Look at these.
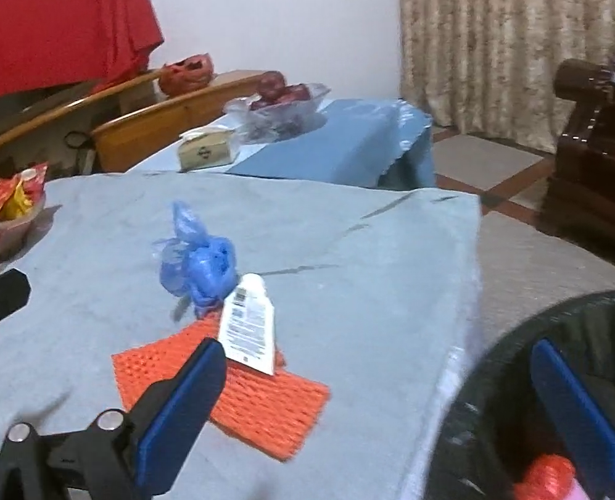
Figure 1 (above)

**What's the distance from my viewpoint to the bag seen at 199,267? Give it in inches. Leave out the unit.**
13.7

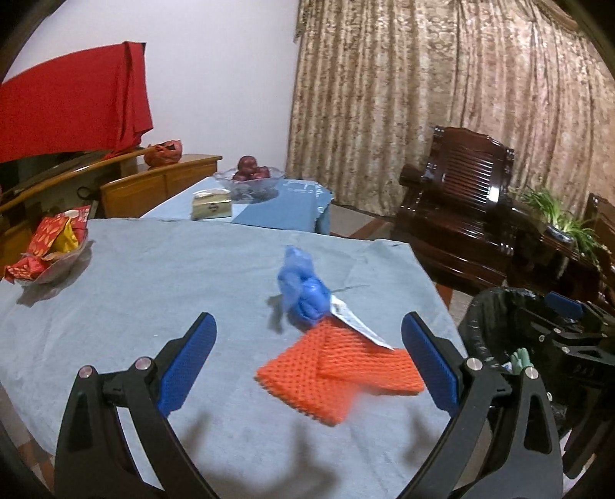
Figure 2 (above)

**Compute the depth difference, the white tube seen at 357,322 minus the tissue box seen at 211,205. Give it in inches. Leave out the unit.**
-12.6

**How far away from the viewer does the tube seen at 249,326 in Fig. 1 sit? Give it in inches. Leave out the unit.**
12.5

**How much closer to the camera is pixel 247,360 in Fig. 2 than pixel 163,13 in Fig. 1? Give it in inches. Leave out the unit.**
48.4

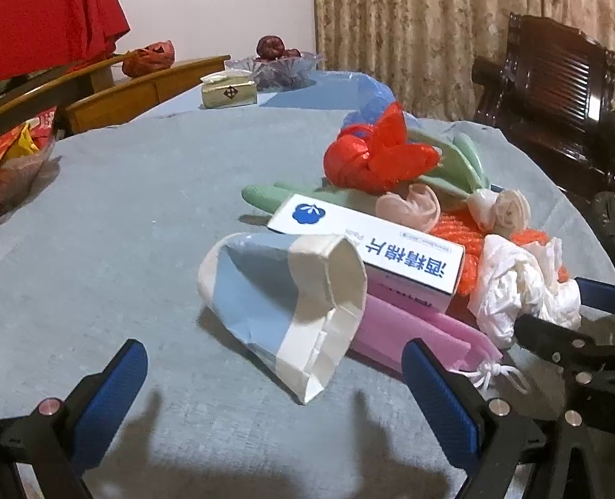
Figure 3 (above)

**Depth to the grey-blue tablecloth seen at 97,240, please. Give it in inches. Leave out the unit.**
10.0

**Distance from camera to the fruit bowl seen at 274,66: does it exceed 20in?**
Yes.

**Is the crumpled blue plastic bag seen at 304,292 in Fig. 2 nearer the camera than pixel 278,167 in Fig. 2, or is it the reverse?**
crumpled blue plastic bag seen at 304,292 in Fig. 2

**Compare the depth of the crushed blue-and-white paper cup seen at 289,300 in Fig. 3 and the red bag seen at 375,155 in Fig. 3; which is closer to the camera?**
crushed blue-and-white paper cup

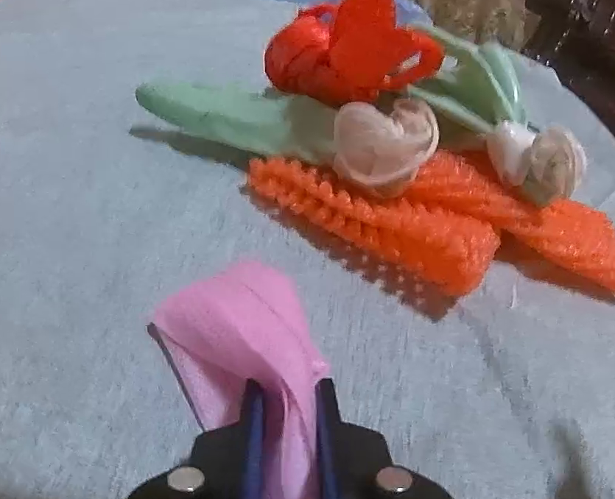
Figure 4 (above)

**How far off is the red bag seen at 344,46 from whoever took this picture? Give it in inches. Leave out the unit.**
6.9

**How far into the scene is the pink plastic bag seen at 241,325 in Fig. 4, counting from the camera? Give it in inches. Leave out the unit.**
4.8

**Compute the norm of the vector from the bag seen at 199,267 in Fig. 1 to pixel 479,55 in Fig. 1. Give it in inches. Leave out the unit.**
88.0

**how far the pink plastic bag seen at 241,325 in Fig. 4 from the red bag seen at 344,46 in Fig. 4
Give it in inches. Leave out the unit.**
4.9

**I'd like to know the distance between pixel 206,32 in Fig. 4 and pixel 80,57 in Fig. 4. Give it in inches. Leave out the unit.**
4.7

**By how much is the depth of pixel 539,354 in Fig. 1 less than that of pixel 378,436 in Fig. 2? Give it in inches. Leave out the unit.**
3.4

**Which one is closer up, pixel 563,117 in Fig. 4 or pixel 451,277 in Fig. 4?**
pixel 451,277 in Fig. 4

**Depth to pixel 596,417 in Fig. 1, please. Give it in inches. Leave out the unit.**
2.4

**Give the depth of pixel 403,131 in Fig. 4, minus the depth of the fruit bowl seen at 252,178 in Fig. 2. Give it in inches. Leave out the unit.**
-24.6

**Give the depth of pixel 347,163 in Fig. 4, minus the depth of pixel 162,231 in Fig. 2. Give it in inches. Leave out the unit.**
-14.4

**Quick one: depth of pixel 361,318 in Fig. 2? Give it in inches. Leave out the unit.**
13.6

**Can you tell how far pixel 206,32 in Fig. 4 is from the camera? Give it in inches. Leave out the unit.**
14.9

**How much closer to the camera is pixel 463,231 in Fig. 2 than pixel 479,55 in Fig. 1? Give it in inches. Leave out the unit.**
29.2

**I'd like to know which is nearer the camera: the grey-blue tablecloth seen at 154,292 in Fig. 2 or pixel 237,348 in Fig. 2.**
pixel 237,348 in Fig. 2

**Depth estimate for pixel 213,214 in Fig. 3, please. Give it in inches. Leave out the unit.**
11.0

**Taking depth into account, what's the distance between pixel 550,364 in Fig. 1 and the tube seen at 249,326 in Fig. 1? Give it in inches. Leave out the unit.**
10.2

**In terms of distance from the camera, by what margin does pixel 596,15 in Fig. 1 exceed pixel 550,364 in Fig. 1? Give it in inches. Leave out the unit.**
42.8

